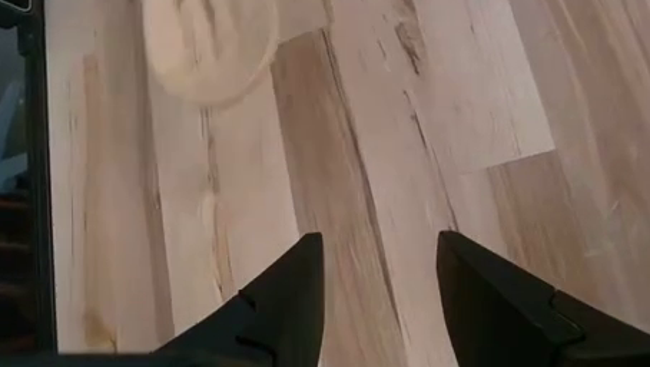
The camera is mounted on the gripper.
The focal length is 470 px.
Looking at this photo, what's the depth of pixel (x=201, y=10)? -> approx. 30.0 cm
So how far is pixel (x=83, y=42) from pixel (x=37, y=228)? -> approx. 13.8 cm
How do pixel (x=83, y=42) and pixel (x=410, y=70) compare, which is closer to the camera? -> pixel (x=410, y=70)
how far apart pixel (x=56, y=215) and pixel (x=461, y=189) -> approx. 27.5 cm
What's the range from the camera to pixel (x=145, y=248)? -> approx. 29.1 cm
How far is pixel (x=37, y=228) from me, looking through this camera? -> approx. 33.4 cm
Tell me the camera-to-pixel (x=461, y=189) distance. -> approx. 21.8 cm
